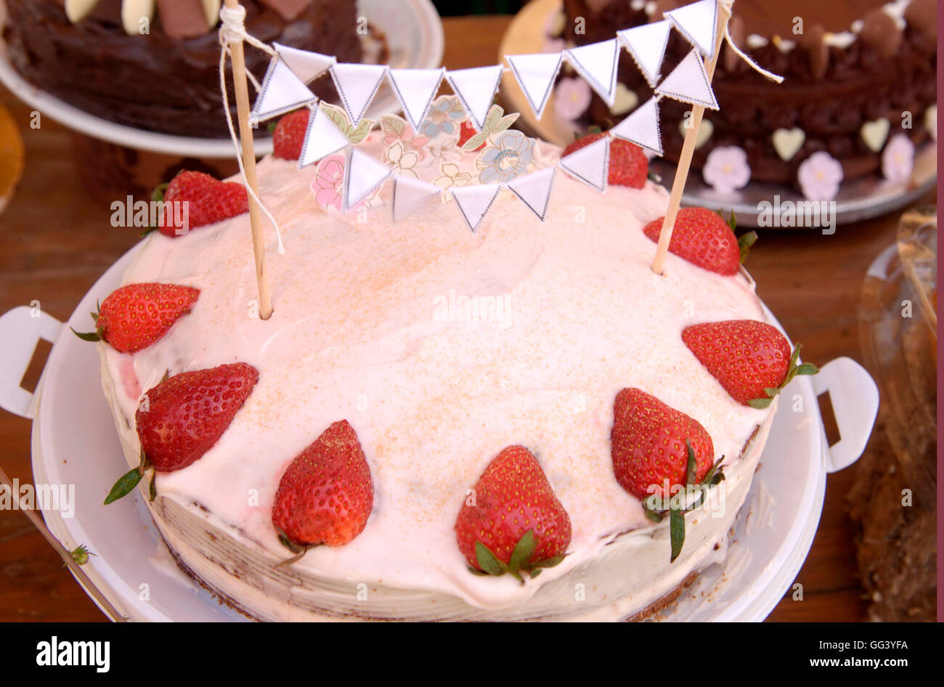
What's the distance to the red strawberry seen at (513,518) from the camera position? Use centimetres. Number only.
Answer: 41.9
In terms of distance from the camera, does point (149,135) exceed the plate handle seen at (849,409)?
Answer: yes
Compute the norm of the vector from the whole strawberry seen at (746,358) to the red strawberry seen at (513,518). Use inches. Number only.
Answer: 4.1
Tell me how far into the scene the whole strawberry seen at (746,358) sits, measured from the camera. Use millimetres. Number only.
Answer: 467
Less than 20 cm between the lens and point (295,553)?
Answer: no
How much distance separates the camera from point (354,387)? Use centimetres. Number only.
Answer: 45.4
